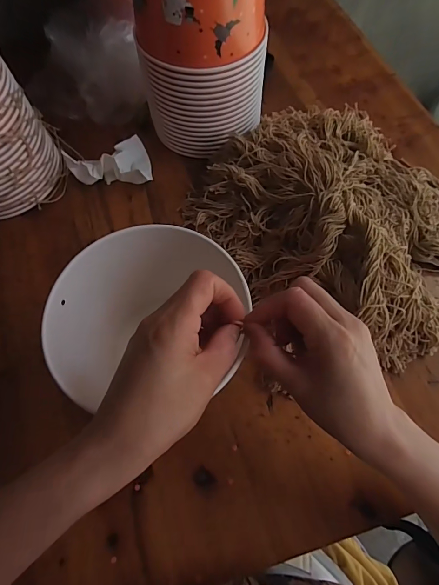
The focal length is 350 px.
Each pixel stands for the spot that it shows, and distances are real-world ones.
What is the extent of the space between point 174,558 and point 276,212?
38.2 centimetres

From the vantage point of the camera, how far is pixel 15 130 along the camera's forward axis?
0.413m

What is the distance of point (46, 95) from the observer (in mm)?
545

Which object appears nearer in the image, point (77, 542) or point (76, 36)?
point (77, 542)

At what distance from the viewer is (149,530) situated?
0.337 metres

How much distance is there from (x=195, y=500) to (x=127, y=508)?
0.067 meters

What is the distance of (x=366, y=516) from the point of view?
0.330 meters

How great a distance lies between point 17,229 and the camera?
0.477 metres

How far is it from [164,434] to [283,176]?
326 millimetres

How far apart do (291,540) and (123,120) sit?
1.934 ft

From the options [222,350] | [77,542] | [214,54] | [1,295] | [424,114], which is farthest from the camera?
[424,114]

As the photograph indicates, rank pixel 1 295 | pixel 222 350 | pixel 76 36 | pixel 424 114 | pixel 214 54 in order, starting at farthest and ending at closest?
pixel 424 114 > pixel 76 36 > pixel 1 295 > pixel 214 54 > pixel 222 350

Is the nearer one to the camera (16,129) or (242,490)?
(242,490)

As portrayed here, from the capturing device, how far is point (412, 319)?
35.7 cm

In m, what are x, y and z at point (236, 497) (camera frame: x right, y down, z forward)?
(0.017, 0.201, 0.344)

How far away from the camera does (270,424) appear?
0.370 metres

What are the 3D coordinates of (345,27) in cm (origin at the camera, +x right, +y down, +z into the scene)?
(22.8, -48.0, 63.7)

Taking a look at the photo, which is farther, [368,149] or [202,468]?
[368,149]

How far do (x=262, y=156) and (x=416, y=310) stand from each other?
0.820 feet

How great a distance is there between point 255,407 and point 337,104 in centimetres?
47.0

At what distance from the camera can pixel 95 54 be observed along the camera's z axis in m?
0.491

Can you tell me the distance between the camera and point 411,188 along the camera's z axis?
0.427 m

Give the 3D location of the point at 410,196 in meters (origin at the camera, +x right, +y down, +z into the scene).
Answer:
(0.230, -0.116, 0.424)
